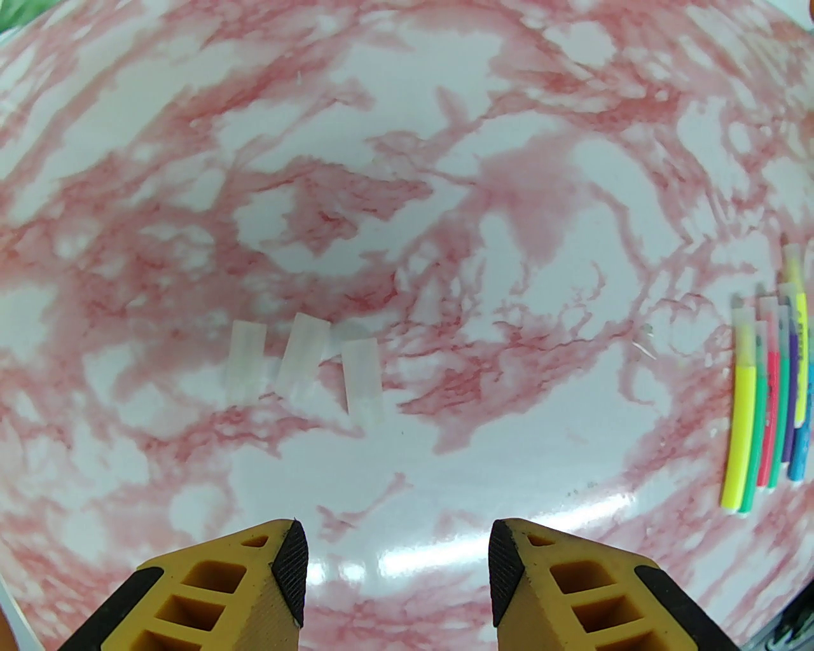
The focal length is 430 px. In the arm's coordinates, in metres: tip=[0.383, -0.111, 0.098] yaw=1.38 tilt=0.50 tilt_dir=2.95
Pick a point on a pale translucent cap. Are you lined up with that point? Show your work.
Pale translucent cap: pixel (745, 315)
Going straight down, the gripper lands at: (373, 437)
Gap right in the picture ≈ 0.228 m
Gap up in the picture ≈ 0.056 m
Picture right, in the arm's axes = (cos(yaw), sin(yaw)) = (cos(1.38), sin(1.38)) = (0.190, 0.982)
Picture up, in the arm's axes = (-sin(yaw), cos(yaw)) = (-0.982, 0.190)
Move = gap right × picture right + gap up × picture up = 0.228 × (0.190, 0.982) + 0.056 × (-0.982, 0.190) = (-0.012, 0.235) m
Goal = tip + move = (0.383, -0.111) + (-0.012, 0.235) = (0.371, 0.124) m
Length of the move = √((-0.012)² + 0.235²) = 0.235 m
Lined up (within 0.02 m)? 0.235 ≥ 0.02, so no
